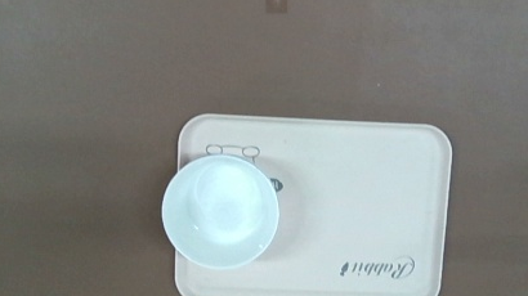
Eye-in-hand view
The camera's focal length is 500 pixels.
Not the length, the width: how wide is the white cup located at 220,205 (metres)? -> approximately 0.120 meters
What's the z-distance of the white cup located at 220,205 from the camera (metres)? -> approximately 0.548 meters
